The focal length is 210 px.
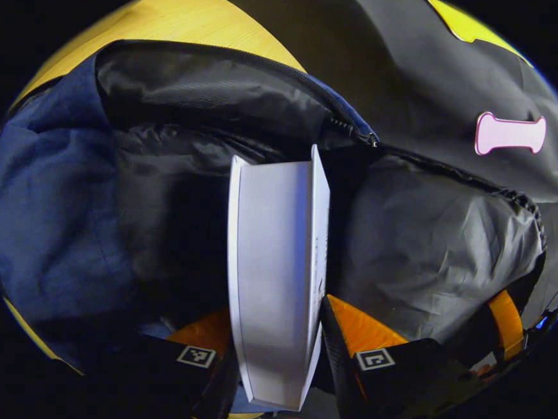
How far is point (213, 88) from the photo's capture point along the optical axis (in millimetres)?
91

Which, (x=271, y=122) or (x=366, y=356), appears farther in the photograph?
(x=271, y=122)

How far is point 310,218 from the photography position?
0.250 feet

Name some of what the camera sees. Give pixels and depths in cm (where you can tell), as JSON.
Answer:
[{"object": "zipper", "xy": [357, 134]}, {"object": "blue schoolbag", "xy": [54, 221]}, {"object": "white book", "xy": [276, 272], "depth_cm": 7.6}]

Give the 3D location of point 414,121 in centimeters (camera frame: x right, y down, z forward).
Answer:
(32.1, -24.6, 37.2)

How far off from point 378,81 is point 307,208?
1.348 ft

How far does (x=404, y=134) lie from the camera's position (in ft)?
1.422

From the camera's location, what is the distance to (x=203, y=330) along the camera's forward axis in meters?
0.081

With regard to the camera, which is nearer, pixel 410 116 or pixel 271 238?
pixel 271 238

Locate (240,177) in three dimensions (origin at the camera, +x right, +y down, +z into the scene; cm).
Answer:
(-1.6, -1.5, 8.4)

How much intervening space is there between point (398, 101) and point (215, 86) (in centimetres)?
42.3

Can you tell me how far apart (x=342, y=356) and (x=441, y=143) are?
0.593 metres

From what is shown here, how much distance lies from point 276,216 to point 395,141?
1.856 ft

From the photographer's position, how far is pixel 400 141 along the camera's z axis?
0.471 meters

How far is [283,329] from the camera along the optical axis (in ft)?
0.241

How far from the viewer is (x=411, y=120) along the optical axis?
0.371 m

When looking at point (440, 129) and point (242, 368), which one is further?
point (440, 129)

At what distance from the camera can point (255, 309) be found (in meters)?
0.076
